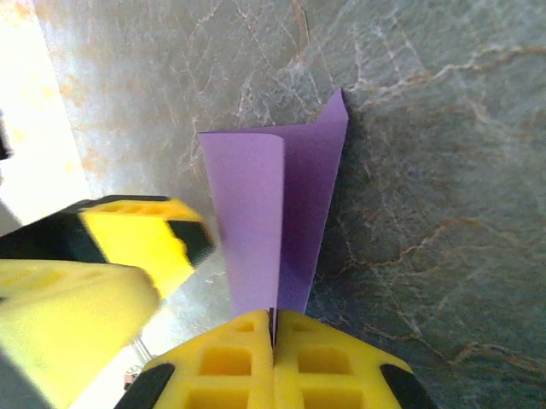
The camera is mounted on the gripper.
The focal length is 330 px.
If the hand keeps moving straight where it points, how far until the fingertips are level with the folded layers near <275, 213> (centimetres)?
The folded layers near <275, 213> is 2.3 cm ahead.
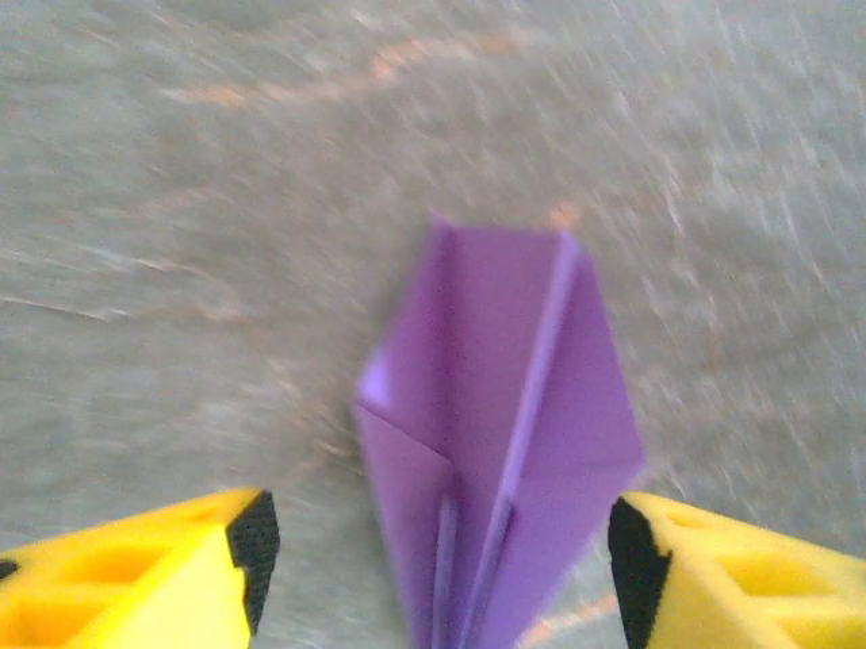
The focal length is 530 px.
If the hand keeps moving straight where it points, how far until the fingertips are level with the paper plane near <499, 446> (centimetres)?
The paper plane near <499, 446> is 9.0 cm ahead.
